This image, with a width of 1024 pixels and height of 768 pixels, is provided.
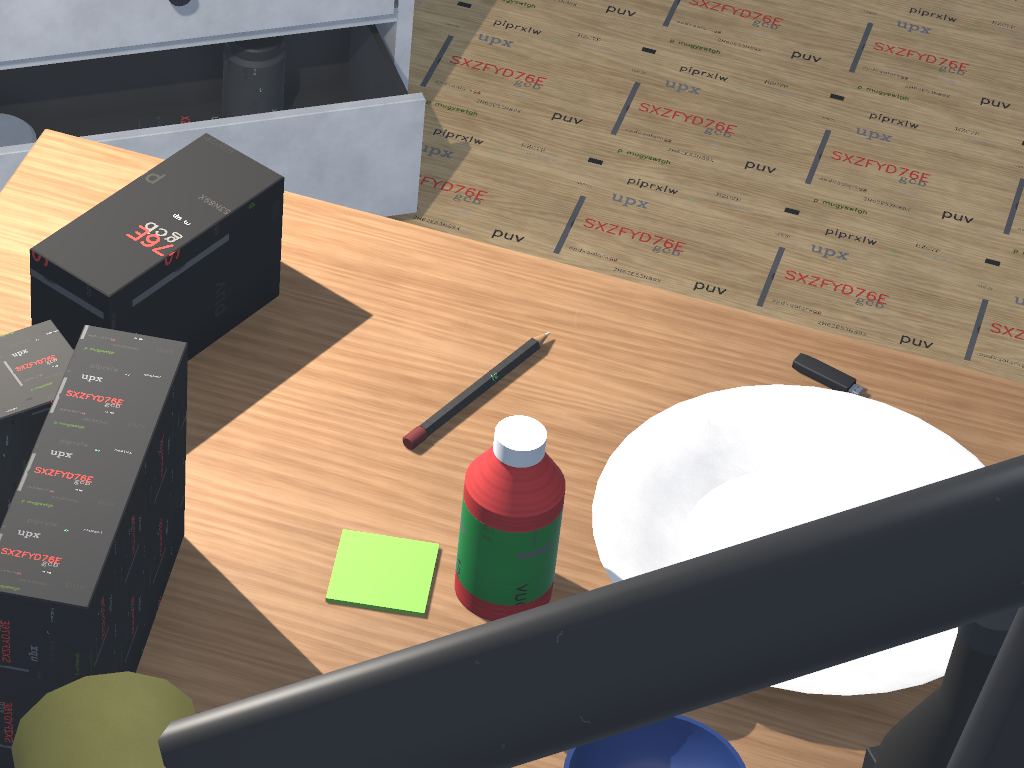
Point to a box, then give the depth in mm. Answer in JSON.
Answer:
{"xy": [168, 251], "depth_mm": 1976}

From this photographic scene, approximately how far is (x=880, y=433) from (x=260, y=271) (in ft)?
1.347

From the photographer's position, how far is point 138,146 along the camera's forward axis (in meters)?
3.182

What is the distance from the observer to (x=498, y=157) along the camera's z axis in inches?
136.57

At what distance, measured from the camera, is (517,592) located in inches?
74.30

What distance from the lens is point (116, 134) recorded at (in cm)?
317.3

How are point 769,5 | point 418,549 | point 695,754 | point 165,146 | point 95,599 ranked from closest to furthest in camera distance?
point 95,599
point 695,754
point 418,549
point 165,146
point 769,5

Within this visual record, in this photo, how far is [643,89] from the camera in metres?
3.582

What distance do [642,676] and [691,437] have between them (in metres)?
0.890

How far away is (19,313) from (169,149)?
1.140m

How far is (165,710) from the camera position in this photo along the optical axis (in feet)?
3.768

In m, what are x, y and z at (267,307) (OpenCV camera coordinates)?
(-0.160, -0.050, 2.098)

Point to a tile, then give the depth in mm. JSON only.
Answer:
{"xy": [382, 573], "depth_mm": 1921}

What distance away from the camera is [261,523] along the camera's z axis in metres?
1.949

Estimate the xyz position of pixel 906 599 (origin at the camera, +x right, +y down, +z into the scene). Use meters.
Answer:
(0.139, 0.076, 1.133)

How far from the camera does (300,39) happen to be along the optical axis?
345.0cm

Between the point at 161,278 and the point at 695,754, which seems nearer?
the point at 695,754

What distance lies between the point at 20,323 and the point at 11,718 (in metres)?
0.398
